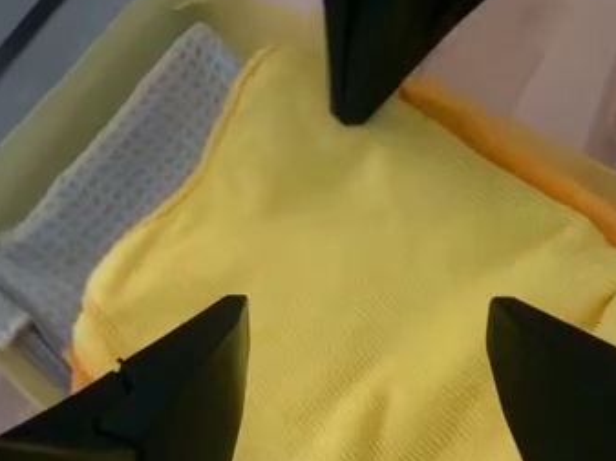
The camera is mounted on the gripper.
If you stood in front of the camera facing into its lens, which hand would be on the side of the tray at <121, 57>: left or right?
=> Right.
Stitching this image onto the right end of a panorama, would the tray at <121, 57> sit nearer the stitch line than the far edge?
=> Yes.
